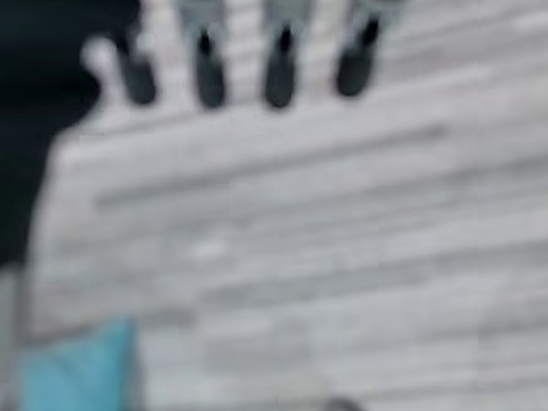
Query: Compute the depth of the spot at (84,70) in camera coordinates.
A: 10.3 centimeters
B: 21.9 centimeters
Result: A
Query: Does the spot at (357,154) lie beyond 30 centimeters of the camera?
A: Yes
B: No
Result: A
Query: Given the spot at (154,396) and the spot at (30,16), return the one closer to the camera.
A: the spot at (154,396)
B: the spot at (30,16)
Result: B
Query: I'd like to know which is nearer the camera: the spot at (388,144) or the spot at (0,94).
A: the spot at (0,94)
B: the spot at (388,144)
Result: A
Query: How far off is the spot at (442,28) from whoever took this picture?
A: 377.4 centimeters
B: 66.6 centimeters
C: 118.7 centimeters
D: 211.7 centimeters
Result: B
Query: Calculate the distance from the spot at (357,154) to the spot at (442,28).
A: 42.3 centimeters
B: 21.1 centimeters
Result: B
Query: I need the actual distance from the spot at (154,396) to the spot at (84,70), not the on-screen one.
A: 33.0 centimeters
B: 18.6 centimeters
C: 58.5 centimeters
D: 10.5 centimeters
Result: C
